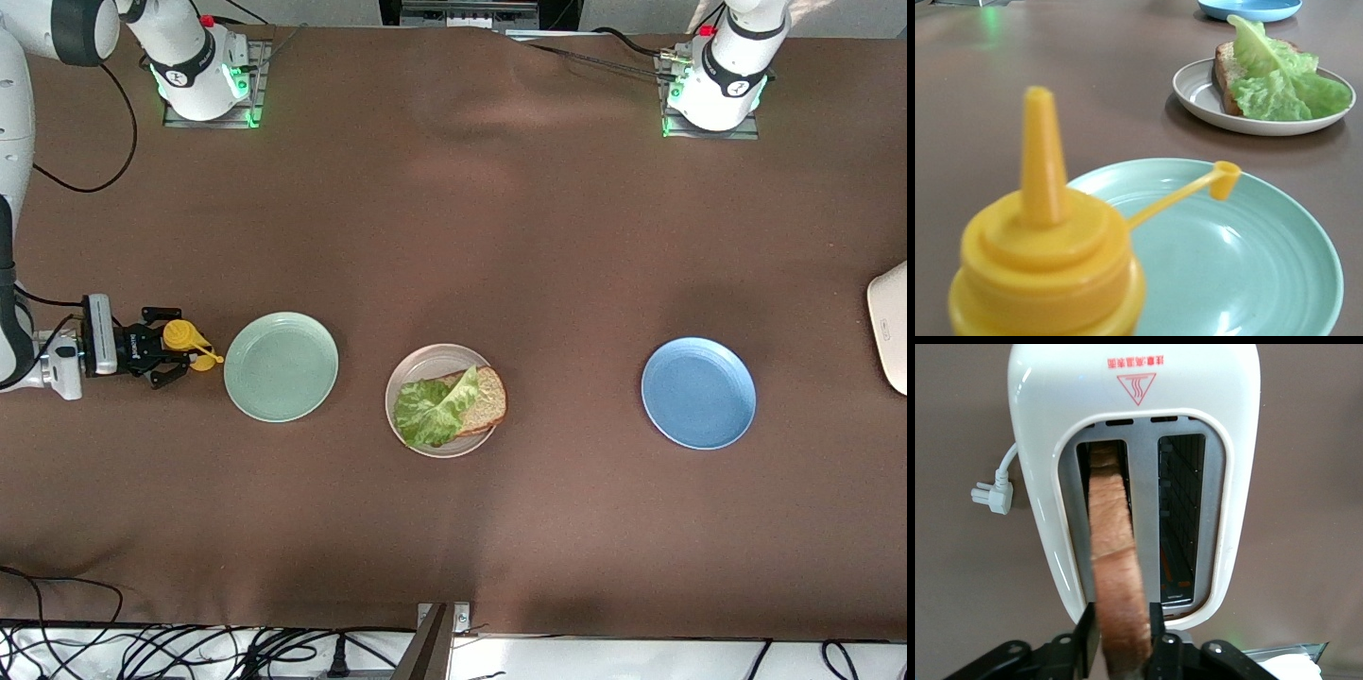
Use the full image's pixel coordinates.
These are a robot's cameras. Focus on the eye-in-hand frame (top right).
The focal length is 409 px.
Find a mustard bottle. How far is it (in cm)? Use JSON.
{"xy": [1046, 313], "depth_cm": 8.9}
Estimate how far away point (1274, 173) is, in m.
0.37
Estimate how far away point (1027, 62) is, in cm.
62.6
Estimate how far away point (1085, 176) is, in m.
0.32
